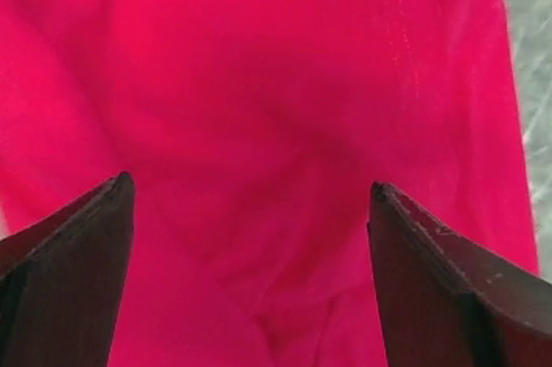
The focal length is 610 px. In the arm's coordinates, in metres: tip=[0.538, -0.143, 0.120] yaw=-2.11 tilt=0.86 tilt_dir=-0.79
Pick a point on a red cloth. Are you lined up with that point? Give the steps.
Red cloth: pixel (248, 16)
Going straight down, the gripper lands at: (195, 151)
Gap right in the picture ≈ 0.021 m
Gap up in the picture ≈ 0.055 m
Picture right, in the arm's axes = (cos(yaw), sin(yaw)) = (cos(-2.11), sin(-2.11)) = (-0.513, -0.858)
Picture up, in the arm's axes = (-sin(yaw), cos(yaw)) = (0.858, -0.513)
Move = gap right * picture right + gap up * picture up = 0.021 * (-0.513, -0.858) + 0.055 * (0.858, -0.513) = (0.036, -0.046) m
Target = tip + move = (0.538, -0.143) + (0.036, -0.046) = (0.574, -0.189) m
Distance to move = sqrt(0.036^2 + (-0.046)^2) = 0.058 m
Lined up (within 0.02 m)? 0.058 >= 0.02, so no
